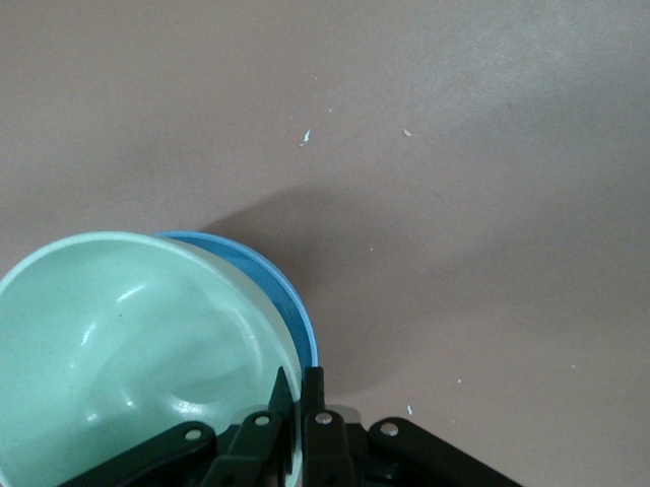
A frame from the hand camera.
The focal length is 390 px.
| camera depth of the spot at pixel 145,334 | 7 inches. |
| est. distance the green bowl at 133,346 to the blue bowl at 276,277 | 3 inches. |
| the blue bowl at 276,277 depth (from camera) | 8 inches. |
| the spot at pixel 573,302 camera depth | 9 inches. |
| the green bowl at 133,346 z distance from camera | 7 inches. |
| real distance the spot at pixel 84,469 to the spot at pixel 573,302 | 10 inches. |
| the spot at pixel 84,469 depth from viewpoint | 7 inches. |
